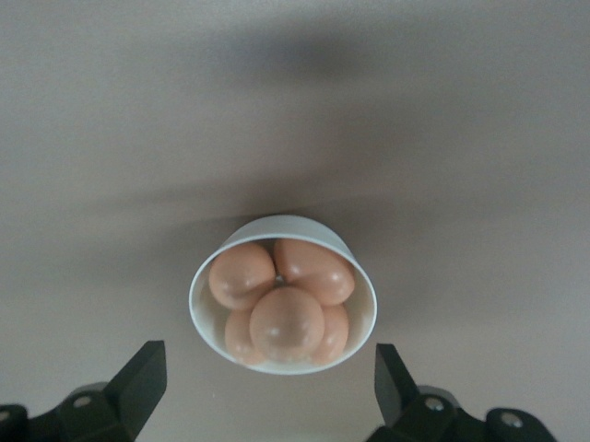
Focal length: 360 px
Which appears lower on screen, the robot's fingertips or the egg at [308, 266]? the robot's fingertips
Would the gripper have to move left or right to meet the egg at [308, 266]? right
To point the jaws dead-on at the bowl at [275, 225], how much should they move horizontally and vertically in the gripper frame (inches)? left: 0.1 inches / up: 2.0 inches
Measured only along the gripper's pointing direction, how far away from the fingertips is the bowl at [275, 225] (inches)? 2.7 inches
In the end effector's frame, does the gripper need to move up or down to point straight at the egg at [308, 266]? up
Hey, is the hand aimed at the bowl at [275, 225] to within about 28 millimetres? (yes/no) no
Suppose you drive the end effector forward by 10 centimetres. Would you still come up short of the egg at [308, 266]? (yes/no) no
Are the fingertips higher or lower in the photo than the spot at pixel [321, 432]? higher
